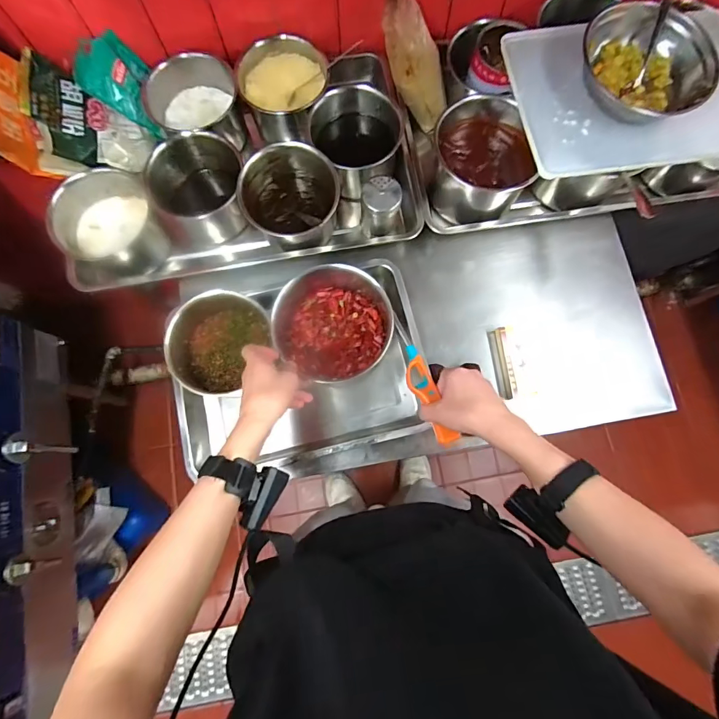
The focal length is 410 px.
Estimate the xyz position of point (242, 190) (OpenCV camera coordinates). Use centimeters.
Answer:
(-18.4, -26.5, 64.8)

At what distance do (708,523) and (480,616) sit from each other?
4.304 ft

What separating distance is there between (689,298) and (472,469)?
947mm

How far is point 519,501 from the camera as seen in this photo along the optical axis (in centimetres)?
46.6

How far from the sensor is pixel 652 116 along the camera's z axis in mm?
626

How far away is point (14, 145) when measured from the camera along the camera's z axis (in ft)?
2.027

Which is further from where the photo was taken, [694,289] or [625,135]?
[694,289]

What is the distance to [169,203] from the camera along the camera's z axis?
29.55 inches

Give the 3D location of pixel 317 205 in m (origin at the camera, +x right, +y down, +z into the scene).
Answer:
(-0.074, -0.272, 0.729)

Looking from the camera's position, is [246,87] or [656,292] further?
[656,292]

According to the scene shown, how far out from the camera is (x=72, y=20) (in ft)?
2.142

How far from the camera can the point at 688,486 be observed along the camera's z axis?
1.256 m

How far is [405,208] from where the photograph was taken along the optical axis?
73.1 cm

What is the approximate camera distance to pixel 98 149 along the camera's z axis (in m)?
0.687

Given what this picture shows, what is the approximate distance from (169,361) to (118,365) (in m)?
0.983

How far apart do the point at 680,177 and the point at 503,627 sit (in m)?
0.816

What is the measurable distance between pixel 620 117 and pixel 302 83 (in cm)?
53.3

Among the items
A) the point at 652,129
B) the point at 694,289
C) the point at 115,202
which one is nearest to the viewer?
the point at 652,129

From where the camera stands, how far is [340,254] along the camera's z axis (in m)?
0.793

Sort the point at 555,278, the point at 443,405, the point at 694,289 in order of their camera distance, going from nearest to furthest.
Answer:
the point at 443,405
the point at 555,278
the point at 694,289

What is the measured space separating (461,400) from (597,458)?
1.087 m

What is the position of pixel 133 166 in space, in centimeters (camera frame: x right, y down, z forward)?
(-40.1, -34.2, 72.9)

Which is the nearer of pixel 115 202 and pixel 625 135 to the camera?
pixel 625 135
